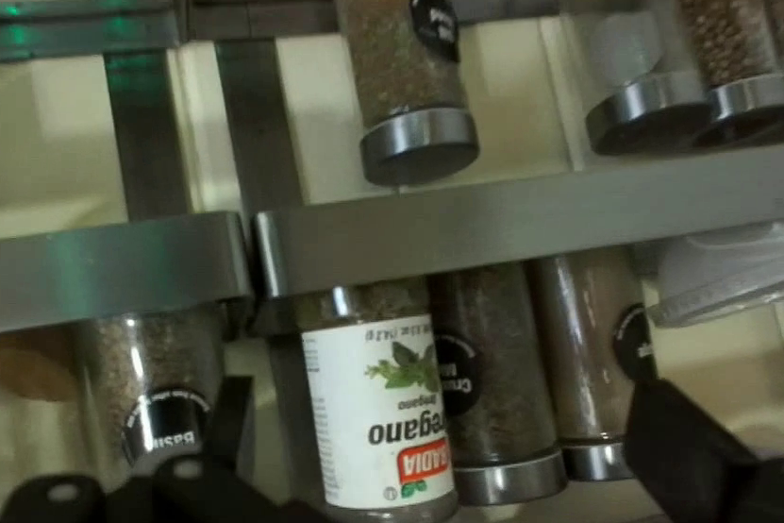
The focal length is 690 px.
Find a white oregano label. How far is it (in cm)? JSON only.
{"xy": [372, 361], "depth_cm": 20.7}
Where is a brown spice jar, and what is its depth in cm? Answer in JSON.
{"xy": [732, 21], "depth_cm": 27.7}
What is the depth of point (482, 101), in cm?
30.7
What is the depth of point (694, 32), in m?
0.277
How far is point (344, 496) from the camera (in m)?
0.213
